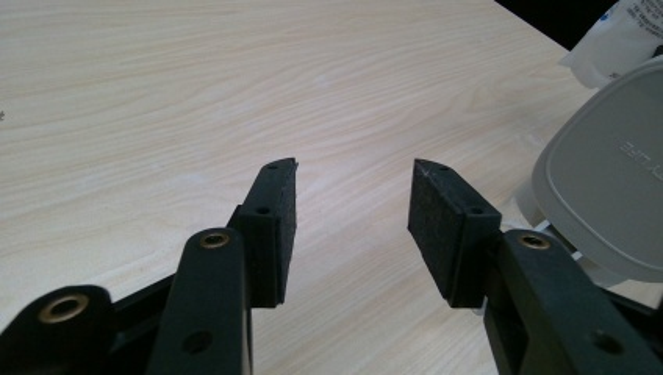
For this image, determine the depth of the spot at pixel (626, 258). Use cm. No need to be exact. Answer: Depth: 14 centimeters.
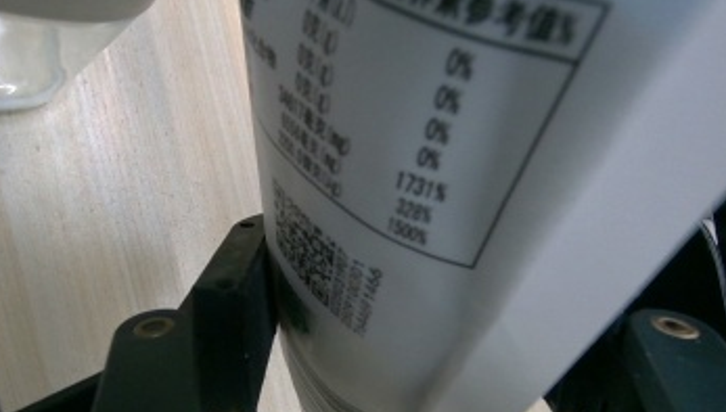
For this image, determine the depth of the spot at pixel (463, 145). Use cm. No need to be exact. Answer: Depth: 5 centimeters.
